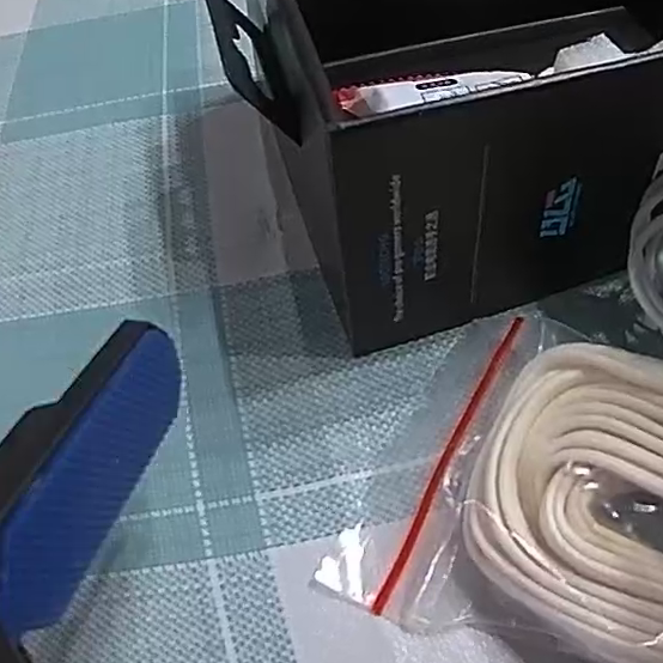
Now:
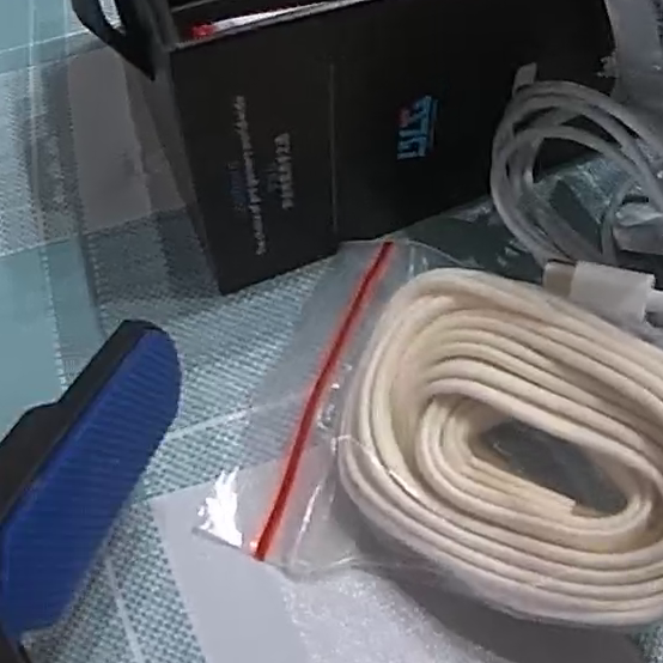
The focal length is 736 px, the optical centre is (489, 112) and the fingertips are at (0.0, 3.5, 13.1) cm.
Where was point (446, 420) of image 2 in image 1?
[571, 487]
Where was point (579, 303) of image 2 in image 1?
out of view
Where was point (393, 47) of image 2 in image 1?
[542, 129]
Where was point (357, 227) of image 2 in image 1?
[493, 300]
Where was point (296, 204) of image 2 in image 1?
[437, 275]
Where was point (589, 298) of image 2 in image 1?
out of view
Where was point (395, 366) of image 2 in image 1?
[523, 435]
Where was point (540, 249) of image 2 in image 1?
out of view
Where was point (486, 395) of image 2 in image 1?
[611, 464]
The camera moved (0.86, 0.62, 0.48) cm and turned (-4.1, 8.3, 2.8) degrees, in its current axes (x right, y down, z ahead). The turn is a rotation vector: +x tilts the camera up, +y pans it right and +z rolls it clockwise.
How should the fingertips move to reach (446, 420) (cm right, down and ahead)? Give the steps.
Same point in image 1: (571, 487)
Lens distortion: too large to triangulate
Depth ~ 12.1 cm
Right of the camera ~ -0.7 cm
Down from the camera ~ 5.4 cm
Offset = (right, down, depth) - fingertips = (-0.7, 5.4, 12.1) - (0.0, 3.5, 13.1) = (-0.7, 1.9, -1.0) cm
Would closing now pinch that exact spot? maybe
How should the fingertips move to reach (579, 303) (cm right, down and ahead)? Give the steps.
Same point in image 1: out of view, so can't triangulate
Depth ~ 14.6 cm
Right of the camera = (x - centre x) * depth / focal length = (579 - 489) * 14.6 / 736 = 1.8 cm
Down from the camera = (y - centre y) * depth / focal length = (303 - 112) * 14.6 / 736 = 3.8 cm
Offset = (right, down, depth) - fingertips = (1.8, 3.8, 14.6) - (0.0, 3.5, 13.1) = (1.8, 0.3, 1.5) cm
Would closing now pinch that exact spot? maybe
